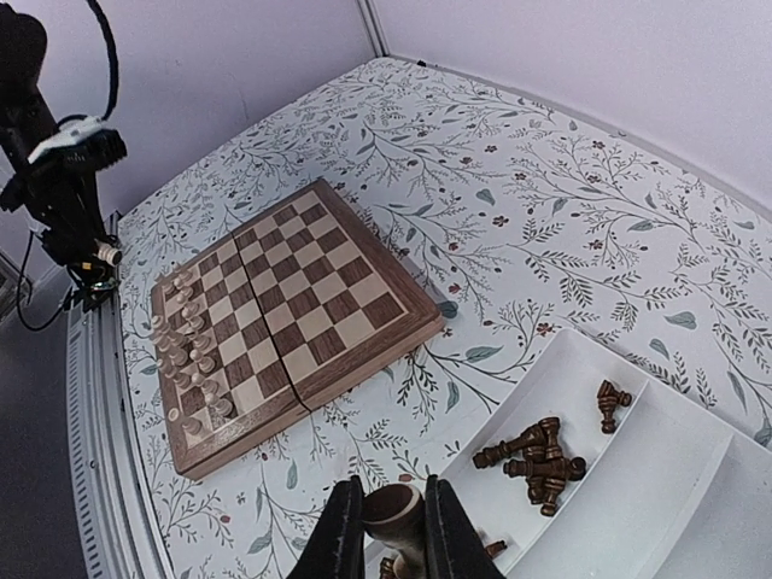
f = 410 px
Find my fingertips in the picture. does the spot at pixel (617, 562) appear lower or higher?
Lower

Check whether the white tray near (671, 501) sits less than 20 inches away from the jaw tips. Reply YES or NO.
YES

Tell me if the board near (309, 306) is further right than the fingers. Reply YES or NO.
NO

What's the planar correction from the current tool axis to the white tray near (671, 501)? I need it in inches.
Right 7.9 inches and down 5.7 inches

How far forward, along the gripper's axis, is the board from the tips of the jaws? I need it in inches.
Approximately 11.4 inches

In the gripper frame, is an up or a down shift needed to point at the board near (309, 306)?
Down

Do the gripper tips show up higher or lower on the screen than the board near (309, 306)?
Lower

